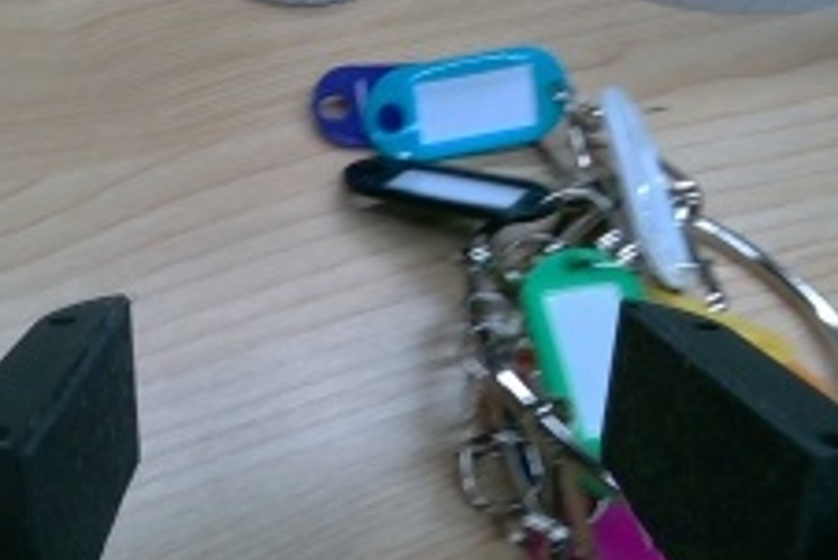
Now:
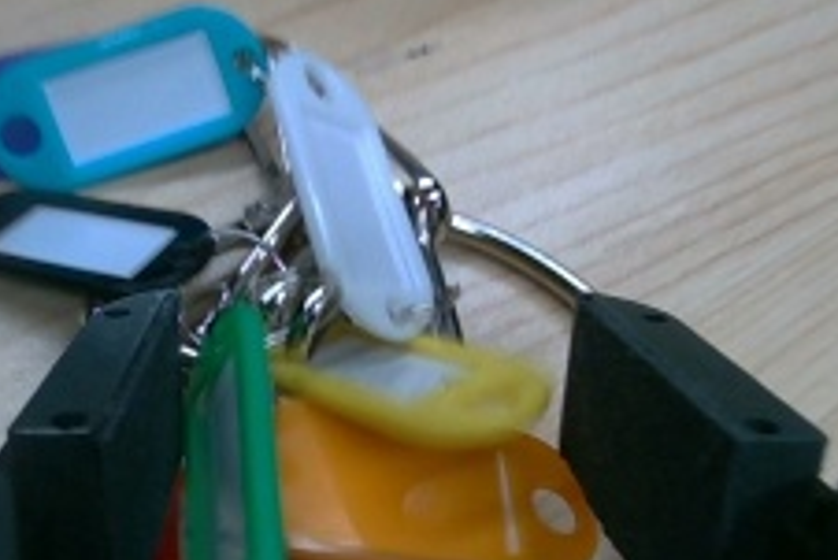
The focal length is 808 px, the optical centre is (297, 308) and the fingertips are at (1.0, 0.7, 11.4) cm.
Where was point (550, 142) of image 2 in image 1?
[753, 182]
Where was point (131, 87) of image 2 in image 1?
[473, 96]
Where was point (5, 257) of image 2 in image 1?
[401, 192]
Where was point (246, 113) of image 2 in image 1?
[546, 127]
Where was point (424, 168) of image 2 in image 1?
[685, 176]
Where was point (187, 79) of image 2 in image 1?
[512, 97]
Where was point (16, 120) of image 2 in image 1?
[388, 107]
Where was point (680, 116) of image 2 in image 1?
out of view
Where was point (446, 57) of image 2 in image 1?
[675, 115]
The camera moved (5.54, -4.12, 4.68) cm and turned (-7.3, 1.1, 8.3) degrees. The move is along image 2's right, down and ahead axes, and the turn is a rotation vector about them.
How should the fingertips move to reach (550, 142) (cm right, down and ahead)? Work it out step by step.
Match in image 1: (753, 182)
Lens distortion: small
Without the rotation = (753, 182) rotated by (7.3, -1.1, -8.3) degrees = (717, 10)
Disparity in x = 717 - 550 = 167 px
Pixels from centre = 717 - 297 = 420 px
Depth = (focal length * move right - pixels from centre * move ahead) / disparity = (808 * 5.54 - 420 * 4.68) / 167 = (4476.32 - 1965.6) / 167 = 2510.72 / 167 = 15.0 cm
Right of the camera = (x - centre x) * depth / focal length = (550 - 297) * 15.0 / 808 = 4.7 cm
Down from the camera = (y - centre y) * depth / focal length = (142 - 308) * 15.0 / 808 = -3.1 cm
Offset = (right, down, depth) - fingertips = (4.7, -3.1, 15.0) - (1.0, 0.7, 11.4) = (3.7, -3.8, 3.6) cm
Would the fingertips close on that exact spot? no
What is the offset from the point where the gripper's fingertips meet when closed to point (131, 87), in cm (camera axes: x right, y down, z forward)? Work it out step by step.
Match in image 1: (473, 96)
Lens distortion: small
Without the rotation = (473, 96) rotated by (7.3, -1.1, -8.3) degrees = (423, -41)
Disparity in x = 423 - 131 = 292 px
Pixels from centre = 423 - 297 = 126 px
Depth = (focal length * move right - pixels from centre * move ahead) / disparity = (808 * 5.54 - 126 * 4.68) / 292 = (4476.32 - 589.68) / 292 = 3886.64 / 292 = 13.3 cm
Right of the camera = (x - centre x) * depth / focal length = (131 - 297) * 13.3 / 808 = -2.7 cm
Down from the camera = (y - centre y) * depth / focal length = (87 - 308) * 13.3 / 808 = -3.6 cm
Offset = (right, down, depth) - fingertips = (-2.7, -3.6, 13.3) - (1.0, 0.7, 11.4) = (-3.7, -4.3, 1.9) cm
Would the fingertips close on that exact spot? no
